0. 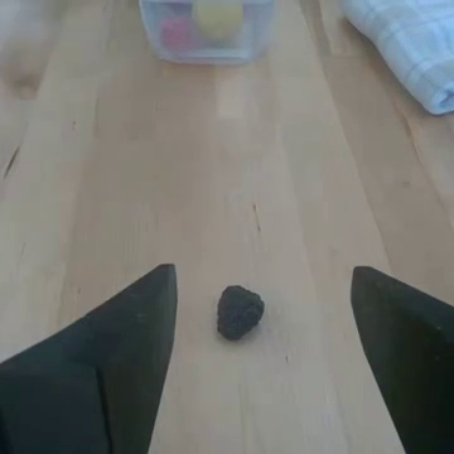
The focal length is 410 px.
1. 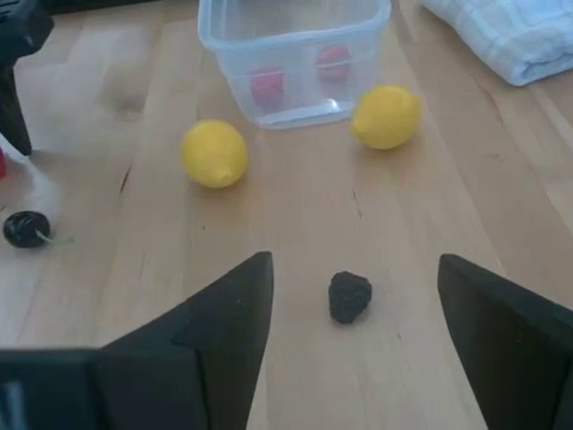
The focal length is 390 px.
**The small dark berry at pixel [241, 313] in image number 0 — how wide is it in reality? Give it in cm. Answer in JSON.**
{"estimate_cm": 2.2}

